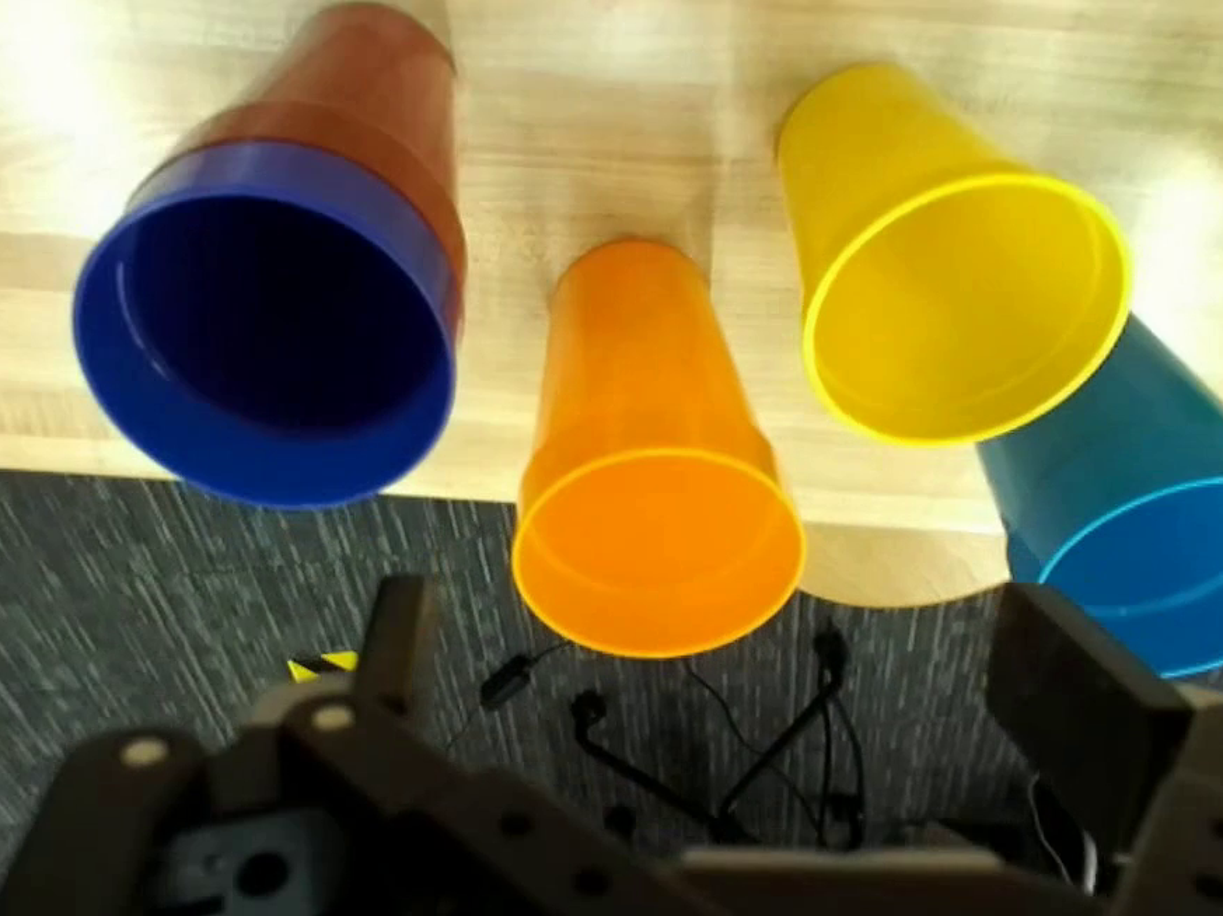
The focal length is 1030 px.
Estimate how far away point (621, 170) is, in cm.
38.9
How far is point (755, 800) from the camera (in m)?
2.377
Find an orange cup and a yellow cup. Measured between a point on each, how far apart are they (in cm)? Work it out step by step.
Orange cup: at (657, 539), depth ≈ 36.4 cm
Yellow cup: at (967, 307), depth ≈ 33.2 cm
Difference across the image ≈ 12.2 cm
Depth difference = 36.4 − 33.2 = 3.2 cm
Straight-line distance = √(difference across the image² + depth difference²) = √(12.2² + 3.2²) = 12.6 cm
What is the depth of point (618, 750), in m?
2.262
